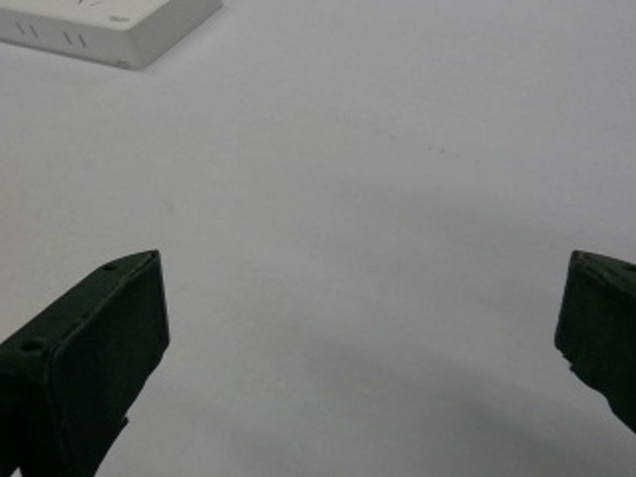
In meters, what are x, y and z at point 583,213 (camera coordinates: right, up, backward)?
(0.098, 0.009, -0.158)

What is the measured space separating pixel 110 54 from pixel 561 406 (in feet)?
0.917

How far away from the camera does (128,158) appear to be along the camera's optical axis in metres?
0.204

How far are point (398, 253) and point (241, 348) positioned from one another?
6.3cm

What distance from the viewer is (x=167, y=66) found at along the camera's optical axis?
0.829 feet

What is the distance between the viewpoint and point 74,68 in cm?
26.3

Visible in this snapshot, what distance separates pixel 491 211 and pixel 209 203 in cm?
11.2

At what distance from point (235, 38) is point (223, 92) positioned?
5.8cm

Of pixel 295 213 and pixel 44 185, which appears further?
pixel 44 185

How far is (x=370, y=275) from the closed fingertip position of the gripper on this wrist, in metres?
0.040

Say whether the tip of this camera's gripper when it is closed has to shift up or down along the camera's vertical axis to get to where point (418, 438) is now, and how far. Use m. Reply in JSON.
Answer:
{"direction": "down", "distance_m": 0.048}

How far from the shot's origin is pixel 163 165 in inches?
7.78

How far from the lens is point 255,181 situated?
0.185 m

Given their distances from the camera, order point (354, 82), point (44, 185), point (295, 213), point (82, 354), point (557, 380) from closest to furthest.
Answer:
point (82, 354) → point (557, 380) → point (295, 213) → point (44, 185) → point (354, 82)

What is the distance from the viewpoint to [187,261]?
162mm

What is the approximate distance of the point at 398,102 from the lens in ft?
0.688

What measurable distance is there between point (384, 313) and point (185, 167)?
0.370ft

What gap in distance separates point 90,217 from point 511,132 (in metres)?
0.185

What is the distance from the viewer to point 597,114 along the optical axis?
0.626 feet

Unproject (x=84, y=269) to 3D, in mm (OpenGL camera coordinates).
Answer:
(-89, -12, -165)

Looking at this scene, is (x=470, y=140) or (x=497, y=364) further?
(x=470, y=140)

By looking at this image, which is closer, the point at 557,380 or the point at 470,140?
the point at 557,380

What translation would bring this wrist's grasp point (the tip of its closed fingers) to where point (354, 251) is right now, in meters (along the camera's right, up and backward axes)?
(0.004, 0.002, -0.045)

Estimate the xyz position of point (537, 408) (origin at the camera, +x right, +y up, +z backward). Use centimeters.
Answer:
(6.1, -4.7, -11.8)

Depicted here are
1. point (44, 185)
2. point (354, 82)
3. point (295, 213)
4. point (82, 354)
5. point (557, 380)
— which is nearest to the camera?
point (82, 354)

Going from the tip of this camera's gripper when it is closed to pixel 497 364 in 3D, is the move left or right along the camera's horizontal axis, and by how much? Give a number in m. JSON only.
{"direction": "right", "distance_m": 0.043}

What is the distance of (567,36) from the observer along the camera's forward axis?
232mm
